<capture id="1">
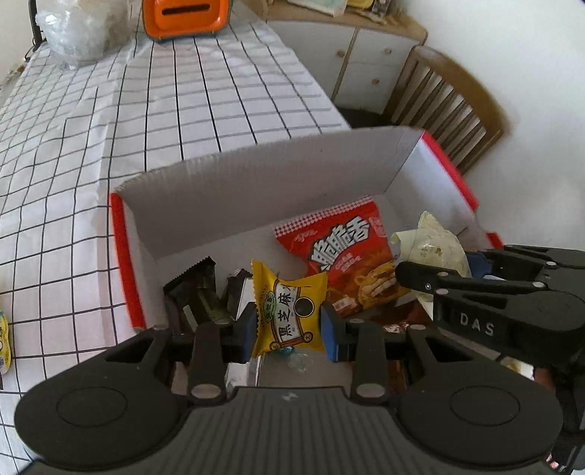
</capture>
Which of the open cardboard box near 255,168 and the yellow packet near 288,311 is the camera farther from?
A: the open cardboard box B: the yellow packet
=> A
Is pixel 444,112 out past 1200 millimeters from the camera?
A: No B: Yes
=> A
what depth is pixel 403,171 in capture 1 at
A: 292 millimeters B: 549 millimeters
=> A
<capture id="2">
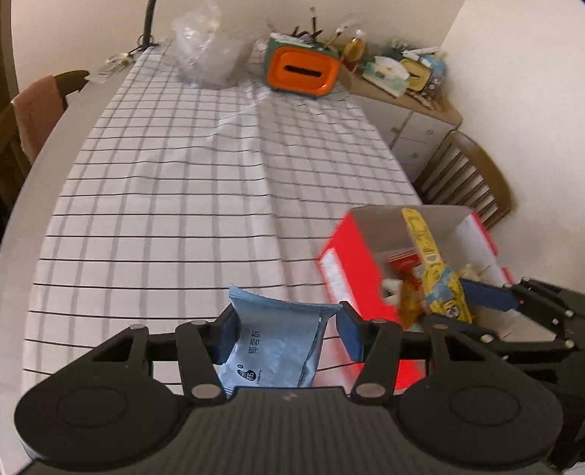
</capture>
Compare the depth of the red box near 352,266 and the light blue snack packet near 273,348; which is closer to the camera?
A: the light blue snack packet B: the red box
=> A
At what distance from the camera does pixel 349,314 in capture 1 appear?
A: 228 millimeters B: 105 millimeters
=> A
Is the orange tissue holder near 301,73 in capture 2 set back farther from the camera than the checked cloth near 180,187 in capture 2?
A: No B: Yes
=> B
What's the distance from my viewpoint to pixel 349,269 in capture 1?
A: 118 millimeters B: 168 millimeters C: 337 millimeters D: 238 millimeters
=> D
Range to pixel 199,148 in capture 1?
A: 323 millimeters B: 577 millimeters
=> A
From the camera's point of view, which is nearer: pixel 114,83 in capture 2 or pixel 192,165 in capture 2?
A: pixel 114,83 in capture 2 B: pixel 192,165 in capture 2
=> B
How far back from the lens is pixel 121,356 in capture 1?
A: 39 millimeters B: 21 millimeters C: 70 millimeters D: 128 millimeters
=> C
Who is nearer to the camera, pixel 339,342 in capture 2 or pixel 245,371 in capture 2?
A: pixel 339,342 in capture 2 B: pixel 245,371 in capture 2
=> B
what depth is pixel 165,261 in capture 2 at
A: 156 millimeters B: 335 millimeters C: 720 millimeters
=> B
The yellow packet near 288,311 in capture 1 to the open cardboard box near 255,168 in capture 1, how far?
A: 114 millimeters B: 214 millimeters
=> A
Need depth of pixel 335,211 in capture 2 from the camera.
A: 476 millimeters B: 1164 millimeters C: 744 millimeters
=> A
